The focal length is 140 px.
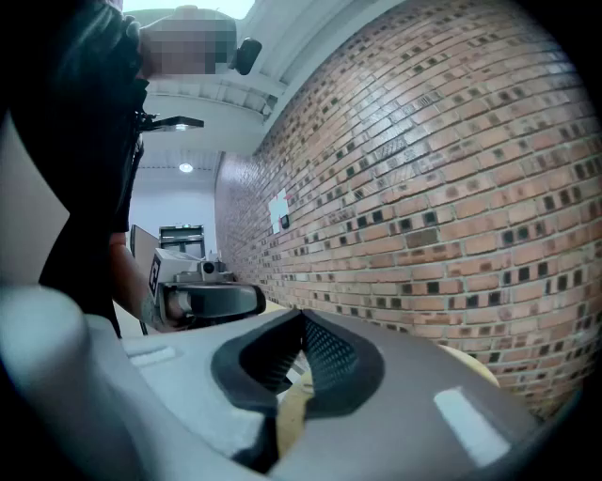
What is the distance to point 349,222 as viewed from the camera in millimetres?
657

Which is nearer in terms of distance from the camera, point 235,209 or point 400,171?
point 400,171

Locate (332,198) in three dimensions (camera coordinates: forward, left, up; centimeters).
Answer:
(72.5, -15.9, 21.8)

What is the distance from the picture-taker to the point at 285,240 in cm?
110.2

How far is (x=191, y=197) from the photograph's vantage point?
4.442 meters

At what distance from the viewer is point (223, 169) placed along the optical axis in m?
3.380

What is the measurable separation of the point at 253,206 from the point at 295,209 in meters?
0.833

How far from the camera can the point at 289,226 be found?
1.046 m

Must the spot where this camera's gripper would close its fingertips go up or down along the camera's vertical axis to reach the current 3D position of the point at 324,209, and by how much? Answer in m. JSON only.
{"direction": "up", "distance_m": 0.219}

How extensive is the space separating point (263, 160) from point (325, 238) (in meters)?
1.139

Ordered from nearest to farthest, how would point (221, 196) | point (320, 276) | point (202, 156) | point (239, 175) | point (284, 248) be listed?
point (320, 276), point (284, 248), point (239, 175), point (221, 196), point (202, 156)

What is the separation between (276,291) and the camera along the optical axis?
1286 millimetres

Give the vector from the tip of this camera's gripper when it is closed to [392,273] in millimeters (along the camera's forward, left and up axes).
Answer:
(402, -371, -84)

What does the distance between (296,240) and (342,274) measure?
0.417 metres

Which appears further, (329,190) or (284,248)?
(284,248)

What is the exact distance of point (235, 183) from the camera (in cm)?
226.4

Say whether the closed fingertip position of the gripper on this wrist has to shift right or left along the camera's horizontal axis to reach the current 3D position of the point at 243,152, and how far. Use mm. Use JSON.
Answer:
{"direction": "left", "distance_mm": 719}

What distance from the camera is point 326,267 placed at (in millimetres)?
785

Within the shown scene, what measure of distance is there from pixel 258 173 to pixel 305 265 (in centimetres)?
117.7

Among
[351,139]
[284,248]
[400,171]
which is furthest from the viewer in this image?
[284,248]

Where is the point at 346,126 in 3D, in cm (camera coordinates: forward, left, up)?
(60.3, -22.9, 59.0)

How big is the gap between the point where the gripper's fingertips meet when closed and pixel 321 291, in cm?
77.7

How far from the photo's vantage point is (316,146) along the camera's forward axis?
0.777 m

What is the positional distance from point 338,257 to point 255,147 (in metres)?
1.588

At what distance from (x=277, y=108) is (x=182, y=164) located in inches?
197.81

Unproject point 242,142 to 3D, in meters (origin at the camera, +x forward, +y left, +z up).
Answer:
(1.350, 0.680, 1.104)

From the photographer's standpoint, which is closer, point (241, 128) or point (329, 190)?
point (329, 190)
